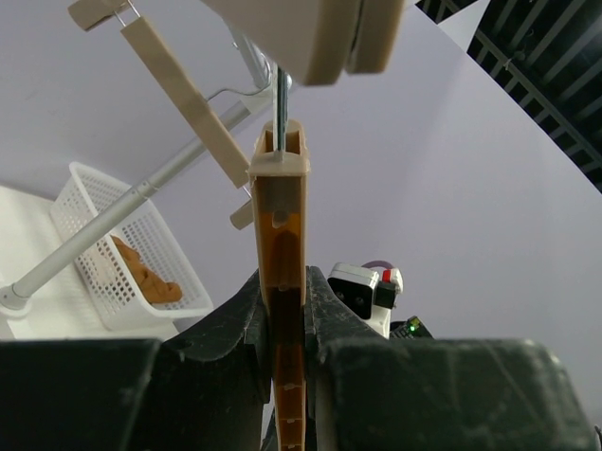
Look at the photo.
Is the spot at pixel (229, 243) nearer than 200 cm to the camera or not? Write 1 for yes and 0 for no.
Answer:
1
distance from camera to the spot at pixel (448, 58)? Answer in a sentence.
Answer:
The spot at pixel (448, 58) appears at a camera distance of 87.5 cm.
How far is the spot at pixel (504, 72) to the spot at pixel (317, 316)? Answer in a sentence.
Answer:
The vector from the spot at pixel (504, 72) to the spot at pixel (317, 316) has a length of 316.6 cm.
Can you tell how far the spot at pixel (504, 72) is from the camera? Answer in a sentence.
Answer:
The spot at pixel (504, 72) has a depth from the camera of 265.8 cm.
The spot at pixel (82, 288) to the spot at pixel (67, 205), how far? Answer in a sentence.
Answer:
The distance separating the spot at pixel (82, 288) and the spot at pixel (67, 205) is roughly 15.5 cm.
